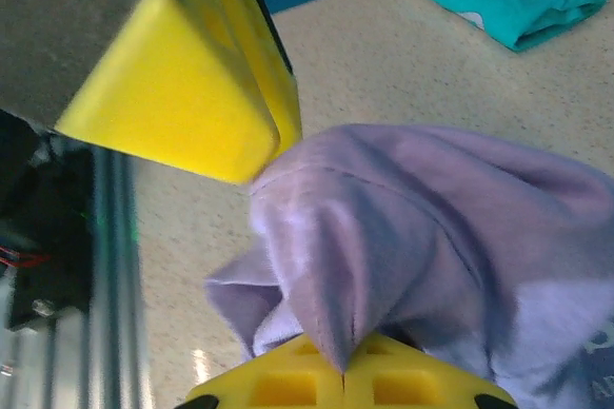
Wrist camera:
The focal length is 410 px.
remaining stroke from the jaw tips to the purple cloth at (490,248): 2 cm
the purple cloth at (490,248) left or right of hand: right
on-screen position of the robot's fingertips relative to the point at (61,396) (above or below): above
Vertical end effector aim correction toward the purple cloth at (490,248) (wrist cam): up
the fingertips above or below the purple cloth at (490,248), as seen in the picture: below
